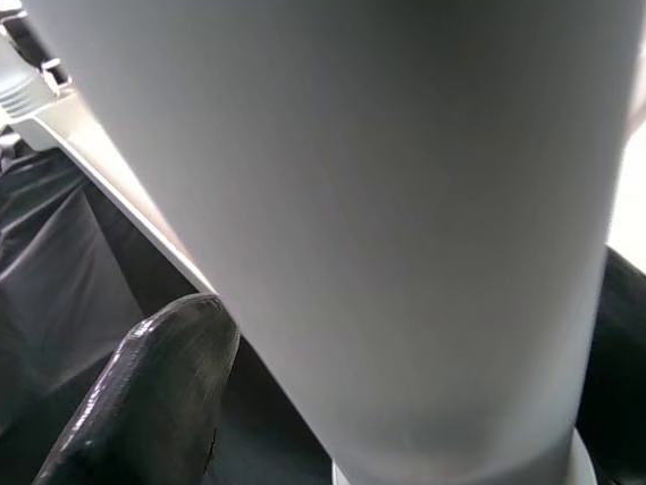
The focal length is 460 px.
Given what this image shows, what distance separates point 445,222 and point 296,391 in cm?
3.4

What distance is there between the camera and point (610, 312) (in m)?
0.062

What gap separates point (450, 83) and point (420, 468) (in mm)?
52

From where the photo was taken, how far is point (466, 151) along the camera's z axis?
43 millimetres

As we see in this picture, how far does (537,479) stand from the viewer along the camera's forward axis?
68 millimetres

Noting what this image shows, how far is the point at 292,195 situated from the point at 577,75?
0.028 meters

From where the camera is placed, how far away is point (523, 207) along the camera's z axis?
0.048 metres

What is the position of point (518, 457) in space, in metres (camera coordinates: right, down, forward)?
(0.027, 0.030, 0.065)

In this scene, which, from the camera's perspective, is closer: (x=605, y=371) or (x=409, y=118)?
(x=409, y=118)

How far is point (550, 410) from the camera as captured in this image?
0.203ft

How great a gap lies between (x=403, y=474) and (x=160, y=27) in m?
0.064

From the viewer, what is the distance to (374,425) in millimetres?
61

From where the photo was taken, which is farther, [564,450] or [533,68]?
[564,450]

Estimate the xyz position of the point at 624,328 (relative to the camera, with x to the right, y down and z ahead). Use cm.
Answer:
(3.9, 1.1, 6.1)

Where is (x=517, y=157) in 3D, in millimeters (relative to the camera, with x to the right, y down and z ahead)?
(19, -8, 44)

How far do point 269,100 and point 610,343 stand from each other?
54 mm

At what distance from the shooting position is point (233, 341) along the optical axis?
9.2cm

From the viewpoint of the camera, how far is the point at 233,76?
40 mm

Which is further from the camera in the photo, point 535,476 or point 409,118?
point 535,476

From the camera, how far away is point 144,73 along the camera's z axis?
0.041m
